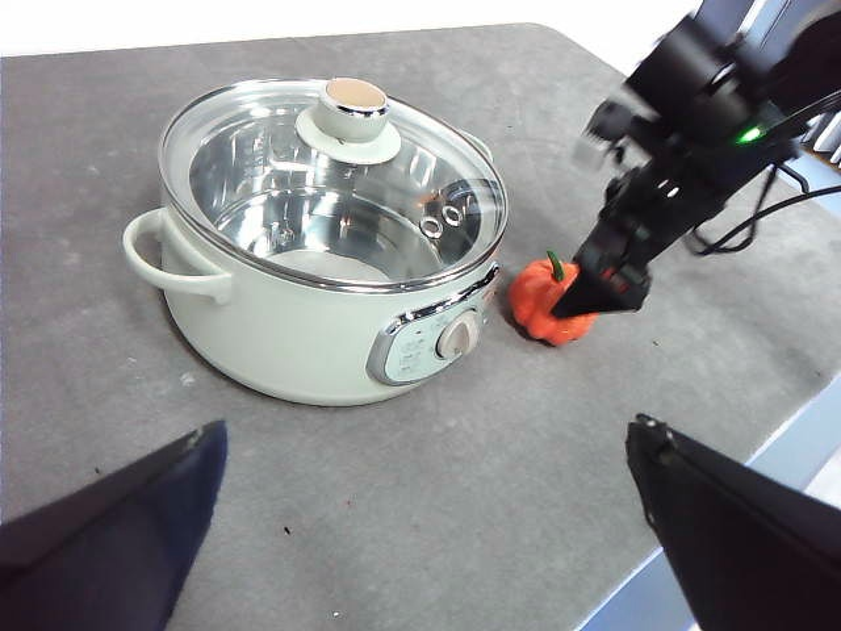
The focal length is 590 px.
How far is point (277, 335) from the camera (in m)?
0.374
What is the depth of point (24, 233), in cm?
49.9
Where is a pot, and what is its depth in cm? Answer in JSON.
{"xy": [329, 224], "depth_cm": 53.6}
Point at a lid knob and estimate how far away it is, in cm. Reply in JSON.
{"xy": [346, 125], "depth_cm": 37.1}
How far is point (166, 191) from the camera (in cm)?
36.6
